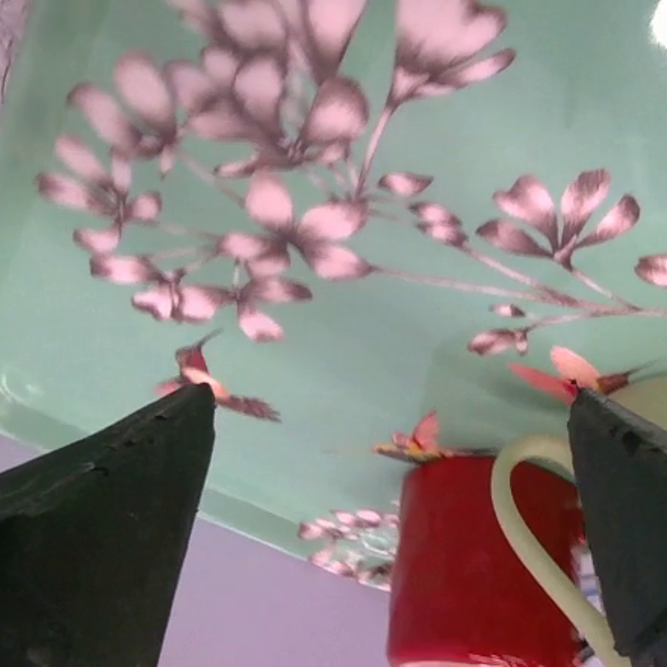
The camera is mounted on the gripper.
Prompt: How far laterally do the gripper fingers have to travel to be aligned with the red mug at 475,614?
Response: From here, 3.4 centimetres to the right.

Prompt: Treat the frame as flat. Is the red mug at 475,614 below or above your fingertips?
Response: The red mug at 475,614 appears below the fingertips in the frame.

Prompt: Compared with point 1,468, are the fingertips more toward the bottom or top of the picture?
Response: The fingertips are nearer the top of the picture than point 1,468.

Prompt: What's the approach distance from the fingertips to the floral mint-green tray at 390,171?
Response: 6.7 centimetres forward.

